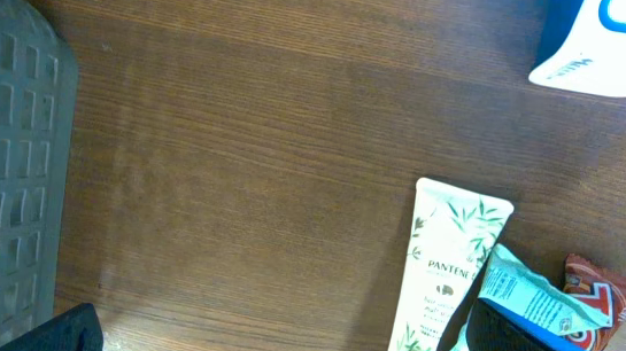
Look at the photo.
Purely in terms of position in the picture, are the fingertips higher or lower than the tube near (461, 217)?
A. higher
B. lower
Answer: B
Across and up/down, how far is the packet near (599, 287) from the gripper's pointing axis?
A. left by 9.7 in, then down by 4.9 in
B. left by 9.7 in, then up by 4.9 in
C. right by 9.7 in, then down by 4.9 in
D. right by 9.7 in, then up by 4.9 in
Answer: C
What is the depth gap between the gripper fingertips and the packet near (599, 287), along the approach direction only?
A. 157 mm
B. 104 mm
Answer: A
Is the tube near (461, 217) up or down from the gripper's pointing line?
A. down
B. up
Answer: A
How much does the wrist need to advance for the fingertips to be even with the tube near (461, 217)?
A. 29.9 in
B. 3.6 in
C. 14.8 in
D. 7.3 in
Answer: D
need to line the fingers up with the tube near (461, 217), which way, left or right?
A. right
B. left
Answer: A
